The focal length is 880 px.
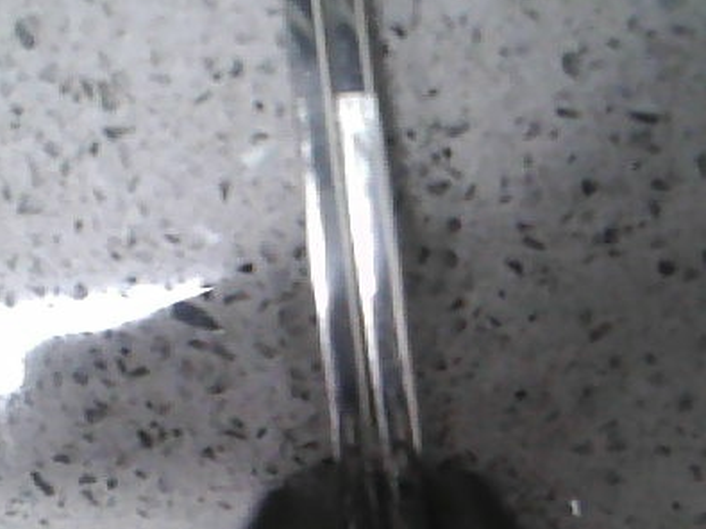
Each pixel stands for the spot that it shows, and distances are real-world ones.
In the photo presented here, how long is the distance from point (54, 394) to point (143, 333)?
0.015 m

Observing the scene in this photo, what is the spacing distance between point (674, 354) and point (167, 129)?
0.072 metres

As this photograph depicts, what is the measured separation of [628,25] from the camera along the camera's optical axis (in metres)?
0.107

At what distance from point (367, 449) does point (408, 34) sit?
5.4 centimetres

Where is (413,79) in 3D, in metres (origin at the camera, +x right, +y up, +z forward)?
(0.007, 0.023, 0.109)

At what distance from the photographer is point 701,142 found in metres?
0.110

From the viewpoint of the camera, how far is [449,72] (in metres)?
0.108

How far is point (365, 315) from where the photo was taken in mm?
115

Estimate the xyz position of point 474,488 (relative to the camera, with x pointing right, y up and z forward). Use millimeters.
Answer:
(17, -31, 121)

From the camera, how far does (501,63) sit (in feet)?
0.355

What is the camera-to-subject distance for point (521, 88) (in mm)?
109

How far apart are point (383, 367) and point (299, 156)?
3.0 centimetres

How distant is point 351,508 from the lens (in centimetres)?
12.0

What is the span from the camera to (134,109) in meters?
0.110

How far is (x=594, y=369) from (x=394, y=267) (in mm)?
30

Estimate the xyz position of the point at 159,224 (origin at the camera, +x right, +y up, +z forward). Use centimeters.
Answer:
(-2.5, 0.5, 11.3)

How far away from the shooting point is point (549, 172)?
0.111 metres

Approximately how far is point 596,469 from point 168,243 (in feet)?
0.214
